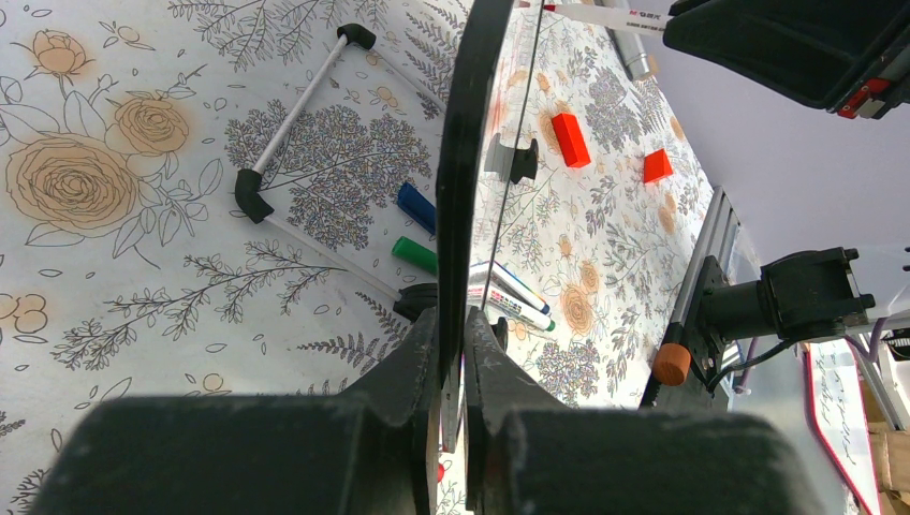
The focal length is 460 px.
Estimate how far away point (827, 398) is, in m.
0.817
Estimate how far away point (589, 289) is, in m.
0.402
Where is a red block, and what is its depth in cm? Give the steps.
Pixel: (567, 128)
Edges: (562, 114), (579, 166)
Span in pixels = √((579 - 562)² + (166 - 114)²) = 55 px
True span ≈ 5.2 cm
Distance = focal length × true span / span in pixels = 460 × 5.2 / 55 = 43.5 cm
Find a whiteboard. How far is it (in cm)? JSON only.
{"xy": [832, 376], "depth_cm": 89.7}
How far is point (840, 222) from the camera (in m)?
0.711
